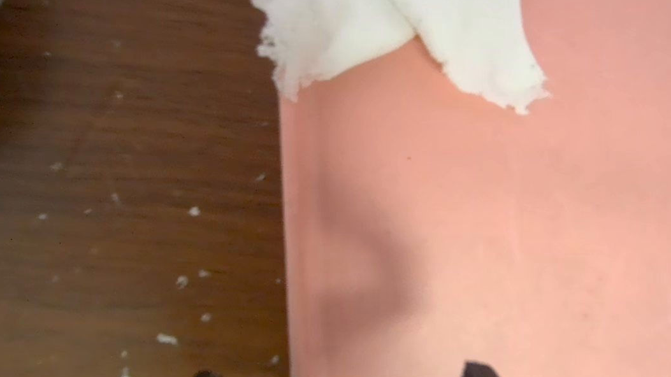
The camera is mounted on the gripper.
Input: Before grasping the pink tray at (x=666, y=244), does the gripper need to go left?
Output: no
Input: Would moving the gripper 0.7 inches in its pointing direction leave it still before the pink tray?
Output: yes
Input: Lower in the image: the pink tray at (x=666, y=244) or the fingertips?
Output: the fingertips
